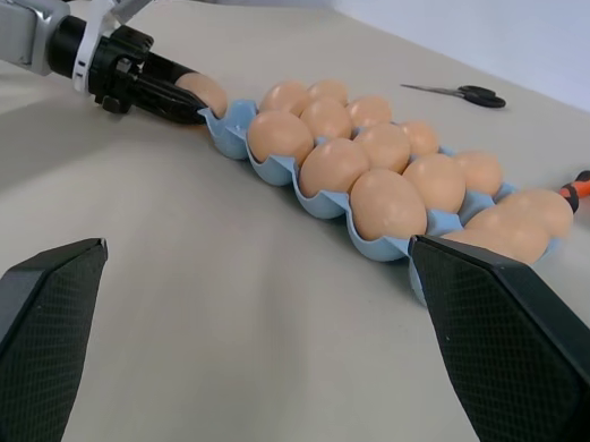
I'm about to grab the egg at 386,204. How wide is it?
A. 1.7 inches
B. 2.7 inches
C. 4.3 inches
A
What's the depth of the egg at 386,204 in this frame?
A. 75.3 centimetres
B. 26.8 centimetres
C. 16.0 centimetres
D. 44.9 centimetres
B
